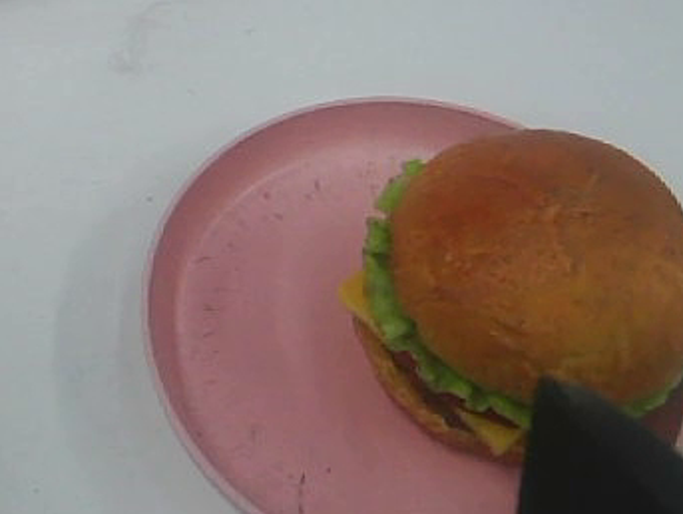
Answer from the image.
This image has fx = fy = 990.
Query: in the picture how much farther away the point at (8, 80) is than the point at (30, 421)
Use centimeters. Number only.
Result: 10.2
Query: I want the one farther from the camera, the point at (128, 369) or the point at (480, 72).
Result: point at (480, 72)
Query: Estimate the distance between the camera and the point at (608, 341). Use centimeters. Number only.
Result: 31.7
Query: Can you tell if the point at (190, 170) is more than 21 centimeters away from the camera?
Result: Yes.
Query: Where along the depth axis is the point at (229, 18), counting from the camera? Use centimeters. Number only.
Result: 51.5
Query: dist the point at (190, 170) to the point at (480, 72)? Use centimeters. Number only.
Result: 15.9
